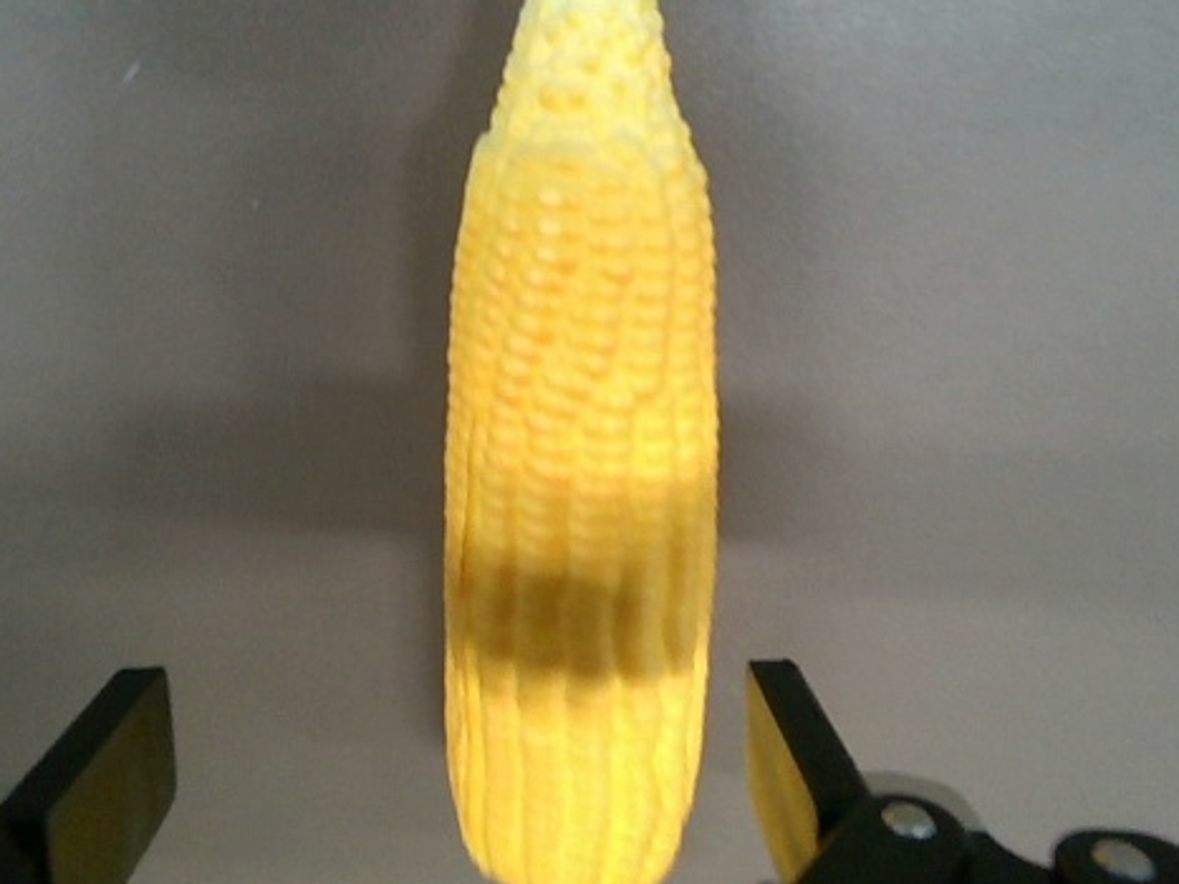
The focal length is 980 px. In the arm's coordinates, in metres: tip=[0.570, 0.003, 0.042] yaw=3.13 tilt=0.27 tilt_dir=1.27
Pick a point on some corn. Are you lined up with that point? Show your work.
Corn: at (586, 465)
Spot straight below the gripper: (466, 652)
Gap right in the picture ≈ 0.021 m
Gap up in the picture ≈ 0.039 m
Picture right, in the arm's axes = (cos(yaw), sin(yaw)) = (cos(3.13), sin(3.13)) = (-1.000, 0.012)
Picture up, in the arm's axes = (-sin(yaw), cos(yaw)) = (-0.012, -1.000)
Move = gap right * picture right + gap up * picture up = 0.021 * (-1.000, 0.012) + 0.039 * (-0.012, -1.000) = (-0.021, -0.039) m
Goal = tip + move = (0.570, 0.003) + (-0.021, -0.039) = (0.549, -0.036) m
Distance to move = sqrt((-0.021)^2 + (-0.039)^2) = 0.044 m
Lined up (within 0.02 m)? 0.044 >= 0.02, so no
